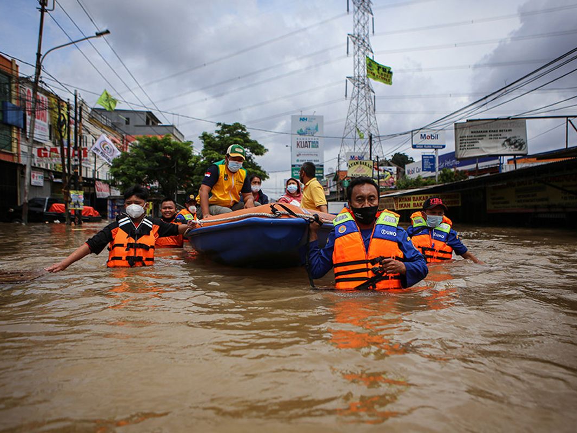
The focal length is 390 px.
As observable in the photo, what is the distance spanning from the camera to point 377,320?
8.40 ft

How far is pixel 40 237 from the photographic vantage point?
1084cm

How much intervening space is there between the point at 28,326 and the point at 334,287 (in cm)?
243

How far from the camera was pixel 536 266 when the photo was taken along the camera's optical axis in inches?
217

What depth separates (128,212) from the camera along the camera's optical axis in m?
4.70

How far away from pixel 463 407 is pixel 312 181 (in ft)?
13.2

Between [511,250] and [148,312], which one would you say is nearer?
[148,312]

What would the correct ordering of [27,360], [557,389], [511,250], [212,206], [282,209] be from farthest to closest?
[511,250]
[212,206]
[282,209]
[27,360]
[557,389]

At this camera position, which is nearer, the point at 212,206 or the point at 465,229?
the point at 212,206

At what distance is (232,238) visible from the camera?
455 cm

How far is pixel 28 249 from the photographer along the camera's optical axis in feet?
26.7

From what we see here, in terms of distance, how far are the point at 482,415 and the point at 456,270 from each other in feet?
12.9

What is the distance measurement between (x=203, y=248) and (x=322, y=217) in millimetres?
1767

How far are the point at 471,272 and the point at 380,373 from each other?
3.71 metres

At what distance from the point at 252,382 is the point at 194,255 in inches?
216

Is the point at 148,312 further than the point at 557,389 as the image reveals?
Yes

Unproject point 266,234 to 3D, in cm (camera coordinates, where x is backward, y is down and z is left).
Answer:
(-425, 19, 24)

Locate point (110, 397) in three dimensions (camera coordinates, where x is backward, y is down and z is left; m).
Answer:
(-1.54, 0.71, 0.70)

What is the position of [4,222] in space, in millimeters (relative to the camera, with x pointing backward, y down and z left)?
(-20064, 288, 14480)

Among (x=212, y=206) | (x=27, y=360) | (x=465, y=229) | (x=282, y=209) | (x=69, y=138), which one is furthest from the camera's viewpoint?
(x=69, y=138)

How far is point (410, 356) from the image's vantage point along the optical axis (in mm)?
1934

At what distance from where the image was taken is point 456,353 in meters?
1.99

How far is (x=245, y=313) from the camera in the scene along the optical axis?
9.35 feet
